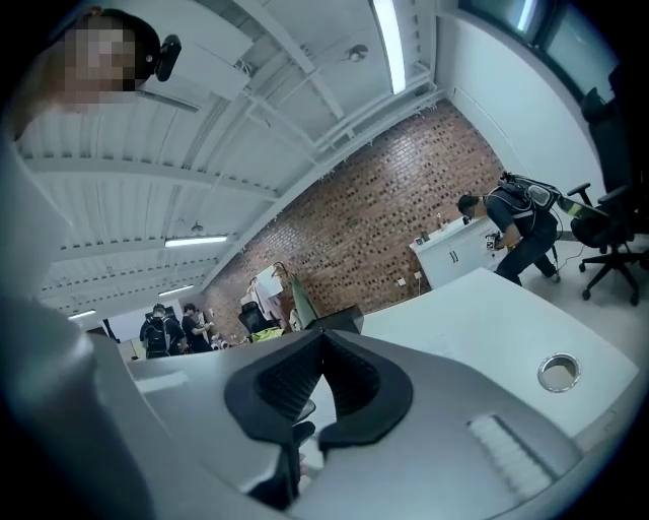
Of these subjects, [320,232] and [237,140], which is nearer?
[237,140]

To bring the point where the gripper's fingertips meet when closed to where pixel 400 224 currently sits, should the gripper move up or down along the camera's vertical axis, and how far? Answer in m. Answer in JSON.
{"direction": "up", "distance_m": 0.460}

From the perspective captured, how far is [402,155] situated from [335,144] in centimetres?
106.6

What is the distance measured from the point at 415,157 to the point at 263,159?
2.191m

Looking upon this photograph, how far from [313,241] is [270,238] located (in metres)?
1.031

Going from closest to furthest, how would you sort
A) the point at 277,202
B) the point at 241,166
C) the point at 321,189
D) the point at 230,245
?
the point at 241,166 → the point at 321,189 → the point at 277,202 → the point at 230,245

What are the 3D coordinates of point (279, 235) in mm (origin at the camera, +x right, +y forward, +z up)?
(-909, 2895, 378)

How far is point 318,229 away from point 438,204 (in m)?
1.815

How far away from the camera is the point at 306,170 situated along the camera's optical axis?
253.1cm

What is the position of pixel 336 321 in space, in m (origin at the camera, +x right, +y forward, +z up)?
(0.041, 0.585, -0.269)

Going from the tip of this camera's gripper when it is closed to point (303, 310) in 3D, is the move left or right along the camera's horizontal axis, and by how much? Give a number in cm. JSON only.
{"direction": "left", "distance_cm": 33.7}

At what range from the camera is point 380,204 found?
6.705ft

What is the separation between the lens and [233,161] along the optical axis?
5.690 feet

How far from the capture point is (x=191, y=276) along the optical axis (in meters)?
4.028

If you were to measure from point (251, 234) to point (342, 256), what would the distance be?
2.122m

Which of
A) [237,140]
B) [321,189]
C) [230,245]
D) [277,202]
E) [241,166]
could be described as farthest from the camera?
[230,245]

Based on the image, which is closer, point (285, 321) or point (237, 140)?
point (237, 140)

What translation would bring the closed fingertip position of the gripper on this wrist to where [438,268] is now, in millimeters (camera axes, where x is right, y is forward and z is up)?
(1248, 1357, -103)

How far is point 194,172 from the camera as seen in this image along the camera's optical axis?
1457mm

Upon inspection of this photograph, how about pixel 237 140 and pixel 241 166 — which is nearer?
pixel 237 140

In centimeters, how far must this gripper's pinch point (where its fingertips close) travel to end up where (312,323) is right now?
64.1

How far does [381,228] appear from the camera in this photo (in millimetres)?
2080

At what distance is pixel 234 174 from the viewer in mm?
1939

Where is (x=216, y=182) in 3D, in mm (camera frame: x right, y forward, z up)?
(-1410, 1617, 929)

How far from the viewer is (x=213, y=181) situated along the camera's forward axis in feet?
5.568

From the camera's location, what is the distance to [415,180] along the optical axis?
1796mm

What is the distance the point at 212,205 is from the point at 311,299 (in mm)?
2435
